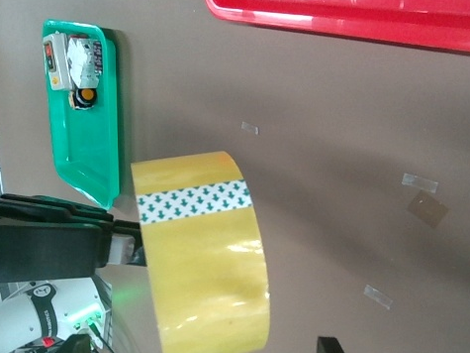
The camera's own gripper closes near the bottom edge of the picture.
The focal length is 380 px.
How far is the red tray at pixel (451, 7) from my fingertips? Roughly is fine.
31 cm

